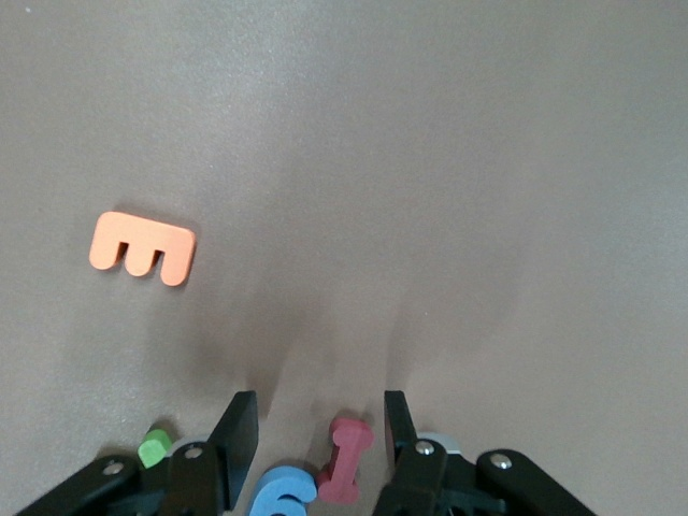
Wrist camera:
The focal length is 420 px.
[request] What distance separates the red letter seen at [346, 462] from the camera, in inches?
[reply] 6.5 in
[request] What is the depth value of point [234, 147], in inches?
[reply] 6.0 in
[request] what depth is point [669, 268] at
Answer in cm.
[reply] 19.9 cm
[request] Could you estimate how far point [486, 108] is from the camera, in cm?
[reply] 17.2 cm
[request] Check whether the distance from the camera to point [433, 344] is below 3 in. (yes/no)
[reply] No
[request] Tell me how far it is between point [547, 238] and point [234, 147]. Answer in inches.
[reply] 5.4 in
